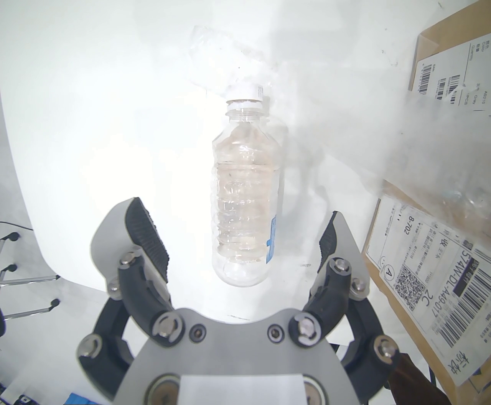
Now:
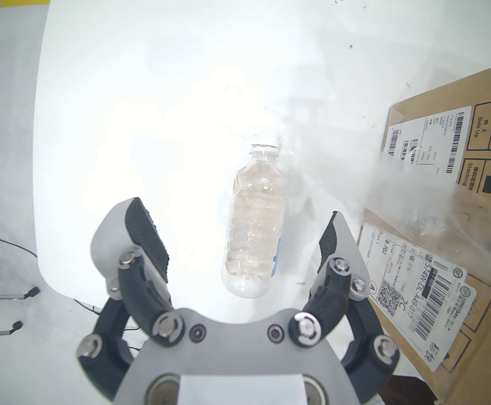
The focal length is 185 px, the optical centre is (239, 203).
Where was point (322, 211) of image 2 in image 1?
[328, 182]
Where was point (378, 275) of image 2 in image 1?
[397, 259]
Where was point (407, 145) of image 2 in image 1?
[443, 85]
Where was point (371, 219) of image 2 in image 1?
[392, 190]
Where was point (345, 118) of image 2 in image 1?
[357, 54]
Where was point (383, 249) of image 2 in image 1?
[406, 228]
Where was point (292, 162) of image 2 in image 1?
[288, 122]
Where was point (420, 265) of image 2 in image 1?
[455, 253]
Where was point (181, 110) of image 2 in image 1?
[143, 69]
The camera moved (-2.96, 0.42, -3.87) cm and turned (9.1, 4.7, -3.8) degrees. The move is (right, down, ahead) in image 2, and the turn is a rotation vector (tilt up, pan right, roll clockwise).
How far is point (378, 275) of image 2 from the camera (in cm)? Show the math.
In image 1: (397, 259)
Lens distortion: too large to triangulate
Estimated depth ≈ 19.6 cm
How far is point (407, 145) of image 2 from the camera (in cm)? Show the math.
In image 1: (443, 85)
Lens distortion: too large to triangulate
Estimated depth ≈ 17.7 cm
